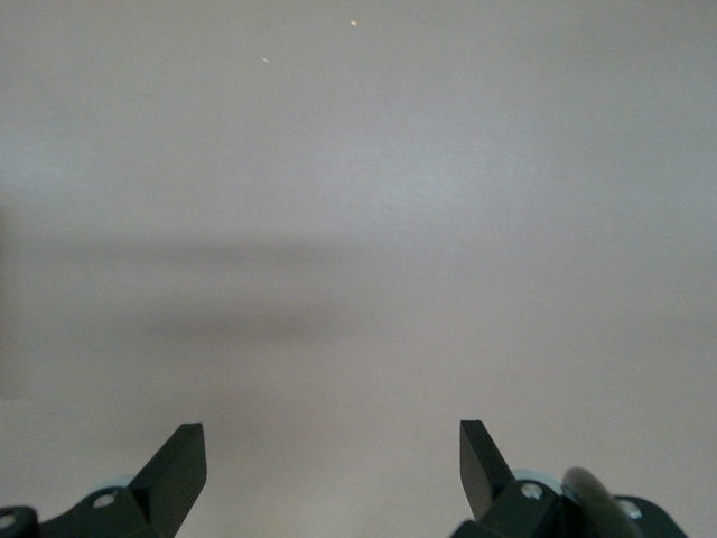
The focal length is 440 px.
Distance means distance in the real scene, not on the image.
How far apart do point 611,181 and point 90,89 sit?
662 mm

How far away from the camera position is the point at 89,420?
57.6 cm

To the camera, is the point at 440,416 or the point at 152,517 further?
the point at 440,416

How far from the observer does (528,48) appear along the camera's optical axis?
0.532 metres

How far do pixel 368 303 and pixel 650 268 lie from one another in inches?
15.05

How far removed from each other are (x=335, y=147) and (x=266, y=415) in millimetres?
366

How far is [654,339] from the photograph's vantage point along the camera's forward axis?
0.592m

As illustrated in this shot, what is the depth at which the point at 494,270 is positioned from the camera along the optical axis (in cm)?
57.0

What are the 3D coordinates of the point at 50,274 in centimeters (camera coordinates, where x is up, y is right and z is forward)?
(-0.4, -39.6, 54.8)

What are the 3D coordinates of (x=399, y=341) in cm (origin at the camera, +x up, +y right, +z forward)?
(-9.4, 5.1, 57.9)

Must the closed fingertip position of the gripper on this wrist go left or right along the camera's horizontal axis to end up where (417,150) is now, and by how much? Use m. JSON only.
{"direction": "right", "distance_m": 0.081}

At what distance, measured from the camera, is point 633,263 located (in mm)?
575

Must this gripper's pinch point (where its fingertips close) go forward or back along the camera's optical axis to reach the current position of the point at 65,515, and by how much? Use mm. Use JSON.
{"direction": "back", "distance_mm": 60}

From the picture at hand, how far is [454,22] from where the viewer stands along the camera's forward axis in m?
0.524

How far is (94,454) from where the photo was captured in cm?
58.3

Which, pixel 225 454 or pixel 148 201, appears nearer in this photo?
pixel 148 201

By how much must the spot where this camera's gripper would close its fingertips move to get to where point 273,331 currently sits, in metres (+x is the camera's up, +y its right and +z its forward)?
(-0.020, -0.104, 0.406)

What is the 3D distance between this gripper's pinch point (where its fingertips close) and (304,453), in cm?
47.8

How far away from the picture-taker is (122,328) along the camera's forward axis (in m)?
0.562

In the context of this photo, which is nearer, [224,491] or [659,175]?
[659,175]

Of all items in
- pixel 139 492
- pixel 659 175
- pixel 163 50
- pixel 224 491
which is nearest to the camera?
pixel 139 492

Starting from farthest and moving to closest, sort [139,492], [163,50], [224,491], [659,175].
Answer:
1. [224,491]
2. [659,175]
3. [163,50]
4. [139,492]

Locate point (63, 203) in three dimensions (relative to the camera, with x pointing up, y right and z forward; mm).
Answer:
(84, -372, 537)

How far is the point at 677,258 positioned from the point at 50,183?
816 millimetres

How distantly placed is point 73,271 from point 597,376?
2.336 ft

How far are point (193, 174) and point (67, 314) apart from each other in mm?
246

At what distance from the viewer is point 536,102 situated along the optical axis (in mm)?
541
